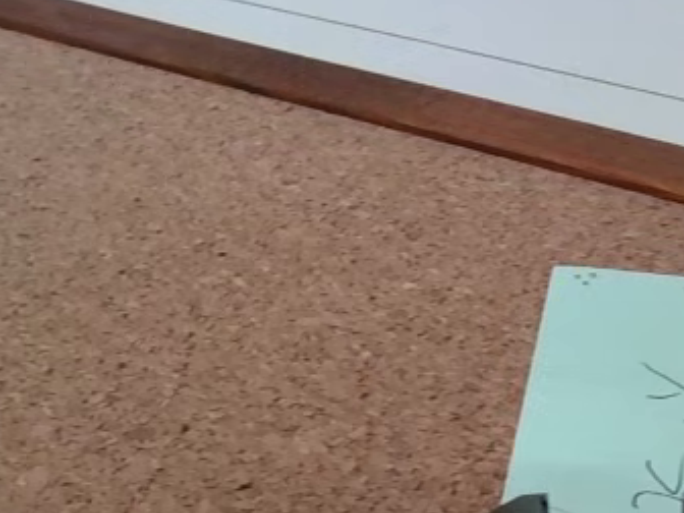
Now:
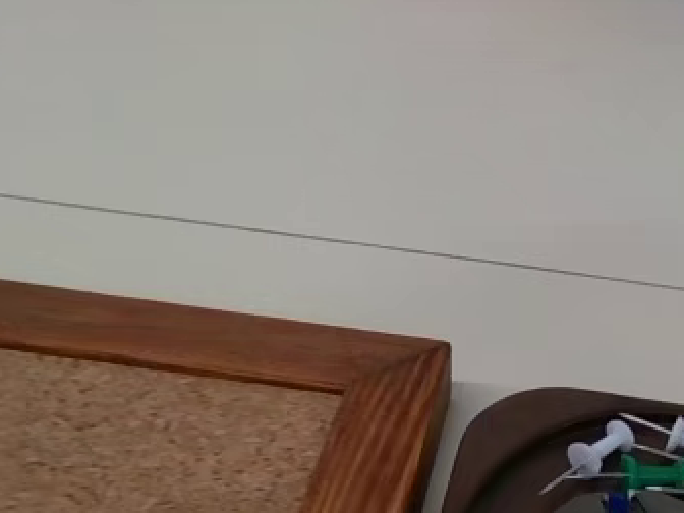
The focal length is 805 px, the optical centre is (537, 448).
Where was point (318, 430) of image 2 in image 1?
out of view
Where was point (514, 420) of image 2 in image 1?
out of view
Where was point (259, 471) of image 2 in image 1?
out of view
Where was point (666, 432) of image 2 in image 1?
out of view
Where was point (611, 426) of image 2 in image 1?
out of view
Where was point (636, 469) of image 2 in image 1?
out of view
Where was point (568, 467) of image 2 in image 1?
out of view
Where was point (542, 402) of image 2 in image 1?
out of view
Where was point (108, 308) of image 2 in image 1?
out of view
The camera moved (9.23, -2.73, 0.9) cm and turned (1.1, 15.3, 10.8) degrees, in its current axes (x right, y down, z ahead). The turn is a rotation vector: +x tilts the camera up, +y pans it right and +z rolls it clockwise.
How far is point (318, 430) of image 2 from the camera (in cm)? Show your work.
Same point in image 1: out of view, so can't triangulate
Depth ≈ 15.5 cm
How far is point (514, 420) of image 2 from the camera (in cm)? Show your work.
Same point in image 1: out of view, so can't triangulate
Depth ≈ 16.4 cm
